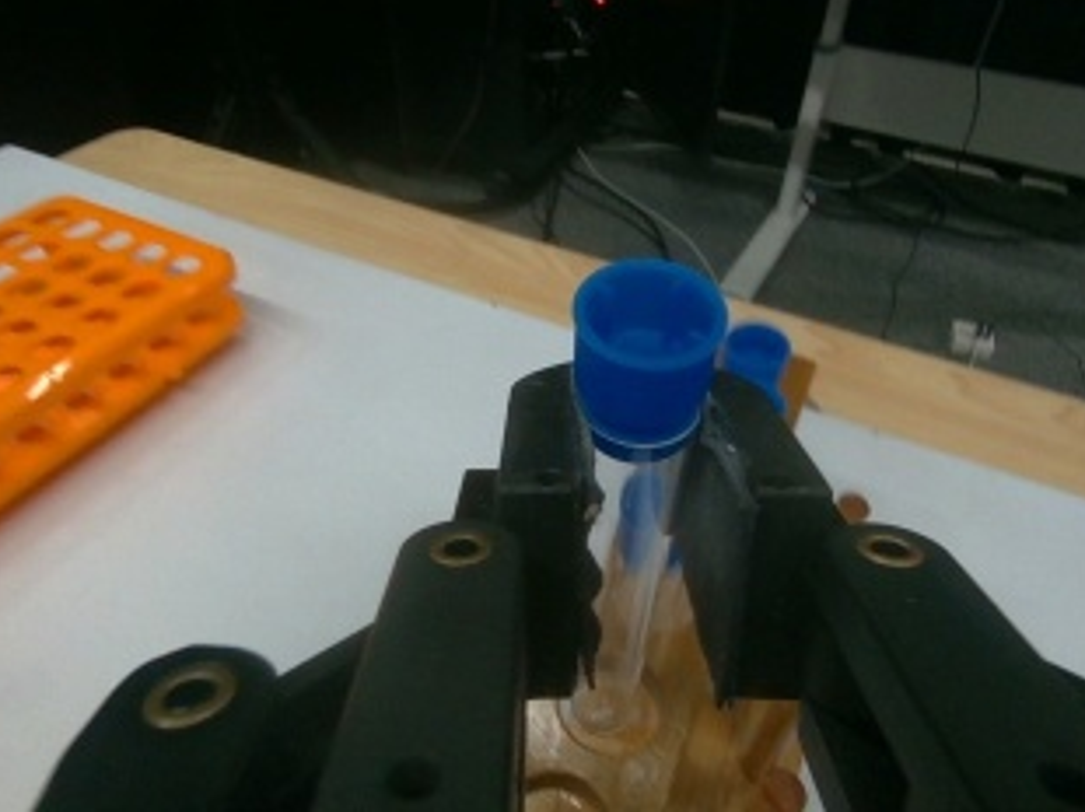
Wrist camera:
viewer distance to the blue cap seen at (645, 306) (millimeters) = 72
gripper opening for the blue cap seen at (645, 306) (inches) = 0.5
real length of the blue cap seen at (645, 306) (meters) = 0.019
